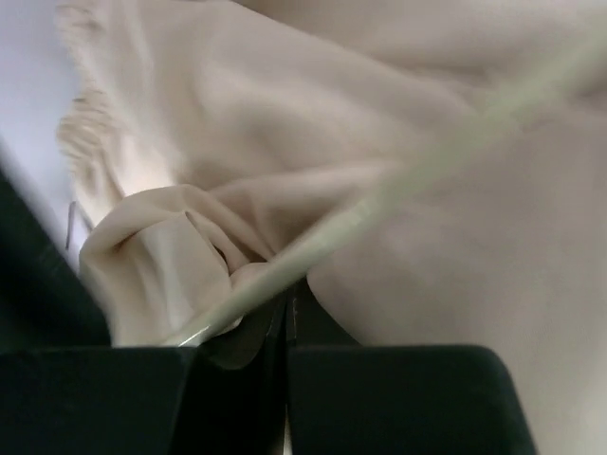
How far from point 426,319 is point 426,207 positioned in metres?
0.03

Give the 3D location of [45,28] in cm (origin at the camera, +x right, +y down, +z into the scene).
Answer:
(-27.4, -21.3, 39.2)

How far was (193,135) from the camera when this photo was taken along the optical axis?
0.18 m

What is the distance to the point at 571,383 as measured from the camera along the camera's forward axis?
0.09m

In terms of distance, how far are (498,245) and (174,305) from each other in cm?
10.4

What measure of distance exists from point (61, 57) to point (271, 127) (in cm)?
39.9

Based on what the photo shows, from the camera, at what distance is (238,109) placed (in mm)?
163

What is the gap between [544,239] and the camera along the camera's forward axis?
3.85 inches

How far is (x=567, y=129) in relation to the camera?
0.09 metres

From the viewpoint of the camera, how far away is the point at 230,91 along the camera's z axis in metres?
0.17

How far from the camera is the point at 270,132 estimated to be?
0.505 ft

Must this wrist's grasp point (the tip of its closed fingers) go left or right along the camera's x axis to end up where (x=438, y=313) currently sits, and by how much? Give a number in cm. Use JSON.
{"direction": "right", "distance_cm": 4.4}

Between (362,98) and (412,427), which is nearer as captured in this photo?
(412,427)

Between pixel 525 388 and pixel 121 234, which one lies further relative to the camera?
pixel 121 234

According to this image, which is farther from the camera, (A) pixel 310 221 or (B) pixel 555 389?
(A) pixel 310 221

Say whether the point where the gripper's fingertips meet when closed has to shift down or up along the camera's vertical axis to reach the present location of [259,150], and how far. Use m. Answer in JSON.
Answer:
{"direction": "up", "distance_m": 0.053}

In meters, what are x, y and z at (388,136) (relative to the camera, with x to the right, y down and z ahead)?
(0.028, -0.031, 0.125)

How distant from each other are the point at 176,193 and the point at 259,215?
3.4cm

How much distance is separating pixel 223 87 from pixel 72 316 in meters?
0.13

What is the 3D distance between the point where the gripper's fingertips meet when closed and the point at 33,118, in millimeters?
455

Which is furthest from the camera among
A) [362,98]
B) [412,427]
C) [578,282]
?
[362,98]

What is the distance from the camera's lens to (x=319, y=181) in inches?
5.42

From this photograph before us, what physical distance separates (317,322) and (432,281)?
40 millimetres

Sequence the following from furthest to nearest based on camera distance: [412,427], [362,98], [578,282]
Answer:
[362,98]
[578,282]
[412,427]

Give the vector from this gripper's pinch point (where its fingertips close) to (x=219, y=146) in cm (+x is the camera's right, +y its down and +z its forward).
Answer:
(-3.4, -5.8, 2.3)

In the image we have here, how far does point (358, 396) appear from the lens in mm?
31

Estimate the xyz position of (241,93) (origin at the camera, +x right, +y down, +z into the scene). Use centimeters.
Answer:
(-2.8, -5.9, 16.2)
